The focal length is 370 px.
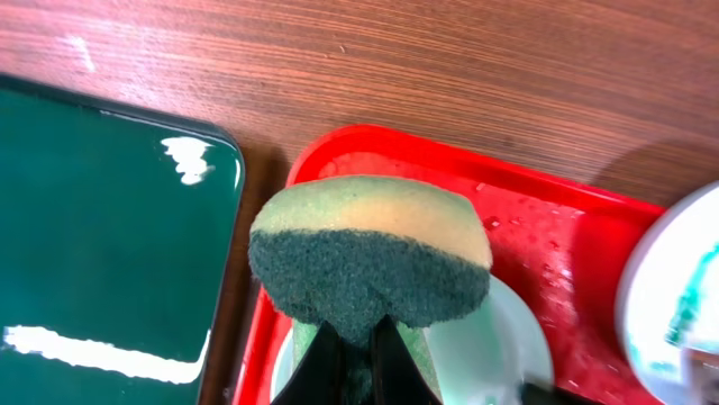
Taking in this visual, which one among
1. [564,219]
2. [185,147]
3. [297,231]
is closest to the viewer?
[297,231]

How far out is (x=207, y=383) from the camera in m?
0.245

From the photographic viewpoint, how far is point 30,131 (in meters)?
0.216

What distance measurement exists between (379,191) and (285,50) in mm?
178

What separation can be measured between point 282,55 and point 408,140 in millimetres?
96

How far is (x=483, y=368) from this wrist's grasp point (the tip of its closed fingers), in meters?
0.205

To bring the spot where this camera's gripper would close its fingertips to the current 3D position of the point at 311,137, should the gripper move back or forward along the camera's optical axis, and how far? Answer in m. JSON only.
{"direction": "forward", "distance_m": 0.140}

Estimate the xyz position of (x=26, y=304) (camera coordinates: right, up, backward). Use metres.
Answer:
(-0.211, -0.064, -0.228)

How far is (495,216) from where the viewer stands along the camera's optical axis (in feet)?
0.816

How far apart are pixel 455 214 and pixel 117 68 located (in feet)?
0.769

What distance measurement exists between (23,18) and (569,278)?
38.7 cm

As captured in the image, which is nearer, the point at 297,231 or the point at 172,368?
the point at 297,231

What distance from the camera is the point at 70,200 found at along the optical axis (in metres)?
0.223

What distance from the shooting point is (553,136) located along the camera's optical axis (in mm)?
249

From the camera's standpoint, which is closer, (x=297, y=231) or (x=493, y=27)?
(x=297, y=231)

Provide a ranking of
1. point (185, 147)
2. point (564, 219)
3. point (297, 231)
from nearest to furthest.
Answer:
point (297, 231)
point (185, 147)
point (564, 219)

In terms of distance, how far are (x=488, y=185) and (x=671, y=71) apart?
15.4cm

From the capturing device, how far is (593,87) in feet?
0.815

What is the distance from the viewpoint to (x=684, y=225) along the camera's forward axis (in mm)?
232

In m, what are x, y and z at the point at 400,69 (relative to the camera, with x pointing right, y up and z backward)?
(0.026, 0.087, -0.236)

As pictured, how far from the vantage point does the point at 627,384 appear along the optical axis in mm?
272

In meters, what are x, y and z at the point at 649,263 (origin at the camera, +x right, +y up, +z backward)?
(0.190, -0.040, -0.237)

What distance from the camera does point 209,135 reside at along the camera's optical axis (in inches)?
8.91

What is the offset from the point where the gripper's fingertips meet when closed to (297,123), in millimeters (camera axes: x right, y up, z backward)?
(-40, 85, -139)

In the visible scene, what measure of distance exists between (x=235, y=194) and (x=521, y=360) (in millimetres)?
225

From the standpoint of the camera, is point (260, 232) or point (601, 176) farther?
point (601, 176)

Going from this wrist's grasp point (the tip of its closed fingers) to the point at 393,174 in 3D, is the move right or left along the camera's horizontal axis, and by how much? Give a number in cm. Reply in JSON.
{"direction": "right", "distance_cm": 2.3}
